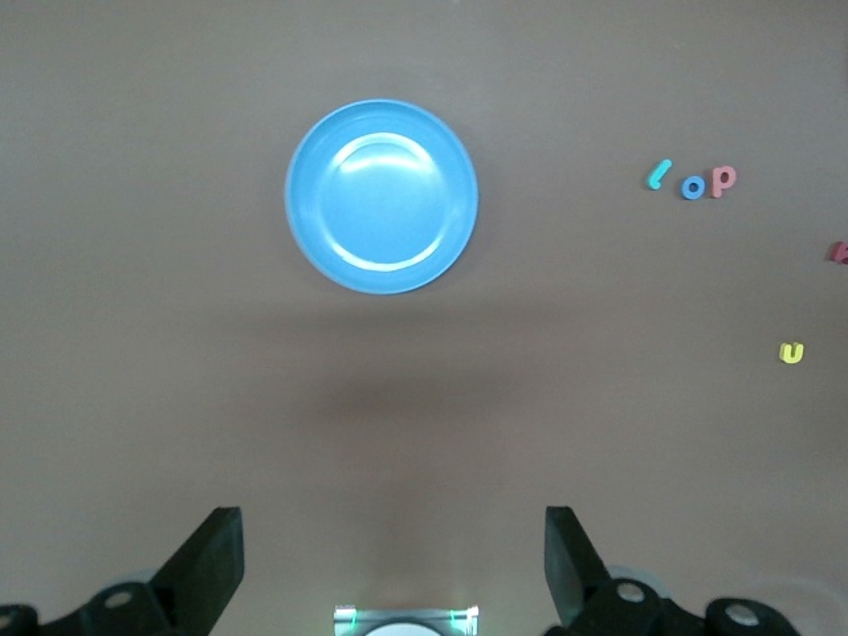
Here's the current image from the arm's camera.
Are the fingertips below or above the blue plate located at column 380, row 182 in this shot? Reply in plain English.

In the shot, the fingertips are below the blue plate located at column 380, row 182.

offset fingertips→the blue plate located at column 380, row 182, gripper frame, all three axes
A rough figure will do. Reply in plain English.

The move is 41 mm to the left, 178 mm up and 397 mm forward.

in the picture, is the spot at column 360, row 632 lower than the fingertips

Yes.

